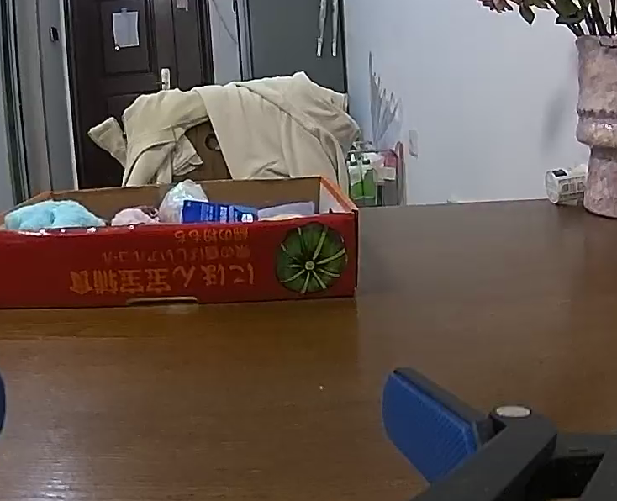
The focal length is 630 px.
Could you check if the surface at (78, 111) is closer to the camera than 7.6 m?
yes
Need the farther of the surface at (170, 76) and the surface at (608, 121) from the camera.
The surface at (170, 76) is the more distant one.
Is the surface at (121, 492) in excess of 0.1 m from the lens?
yes
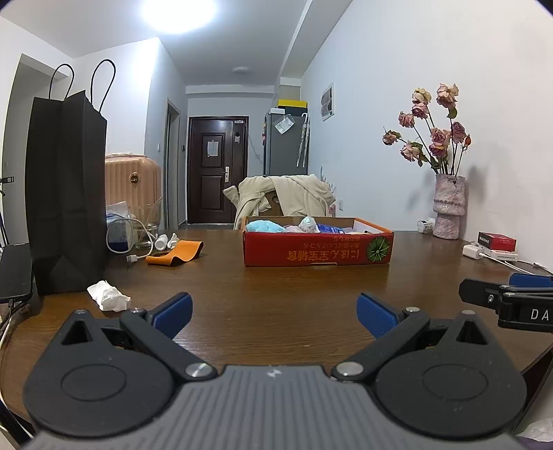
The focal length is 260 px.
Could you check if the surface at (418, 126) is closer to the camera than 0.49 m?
no
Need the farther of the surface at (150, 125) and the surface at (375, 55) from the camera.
The surface at (150, 125) is the more distant one.
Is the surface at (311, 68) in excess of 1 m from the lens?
yes
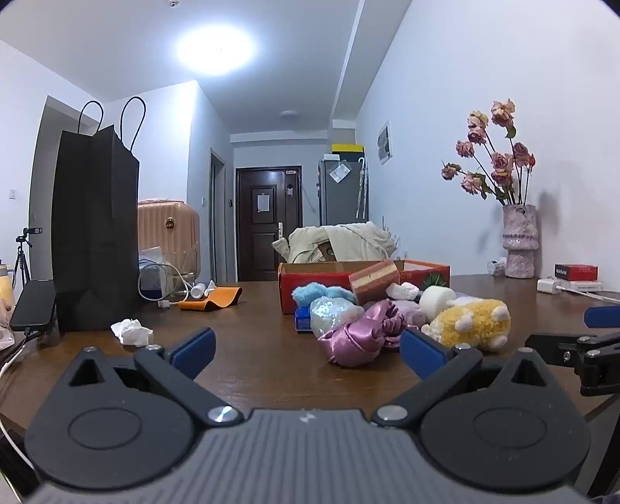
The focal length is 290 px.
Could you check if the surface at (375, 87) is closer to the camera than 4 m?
yes
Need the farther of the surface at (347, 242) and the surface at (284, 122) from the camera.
The surface at (284, 122) is the more distant one.
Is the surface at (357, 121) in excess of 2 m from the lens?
yes
